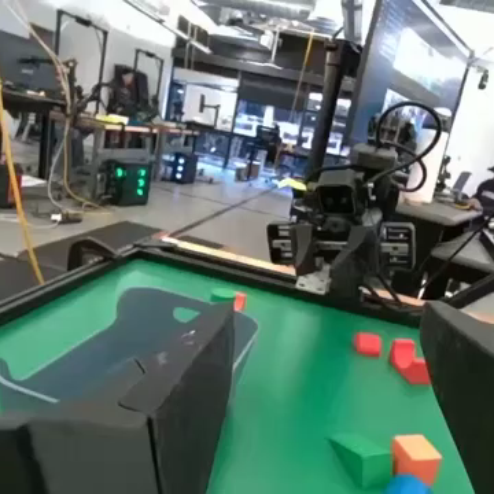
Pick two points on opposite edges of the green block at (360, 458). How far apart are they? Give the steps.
Actual span ≈ 3.5 cm
Edge pixels: (345, 468), (379, 448)
Span in the image = √((379 − 345)² + (468 − 448)²) = 39 px
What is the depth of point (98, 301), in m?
0.597
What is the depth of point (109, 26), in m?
4.910
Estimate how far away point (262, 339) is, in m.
0.587
